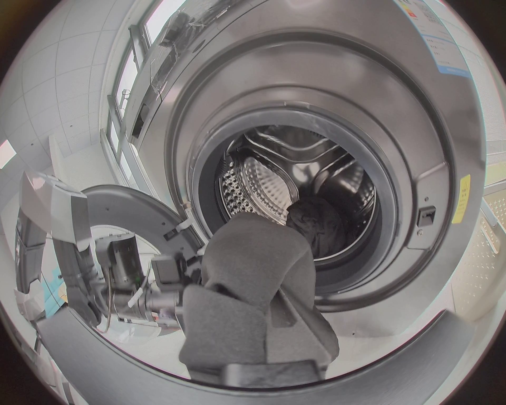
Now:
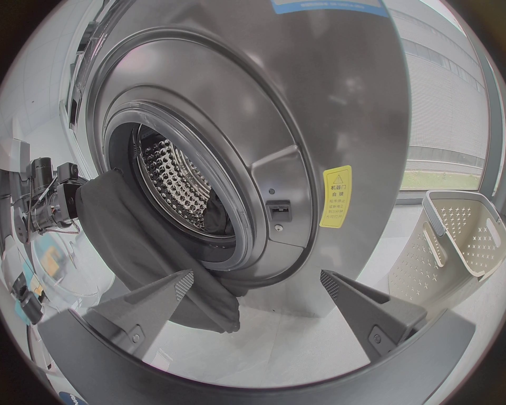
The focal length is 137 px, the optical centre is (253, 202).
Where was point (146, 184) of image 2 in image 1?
[225, 208]
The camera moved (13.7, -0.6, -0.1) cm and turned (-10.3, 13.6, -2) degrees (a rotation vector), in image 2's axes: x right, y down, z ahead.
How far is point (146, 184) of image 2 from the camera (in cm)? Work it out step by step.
In image 1: (225, 208)
Lens distortion: too large to triangulate
Estimated depth ≈ 29.2 cm
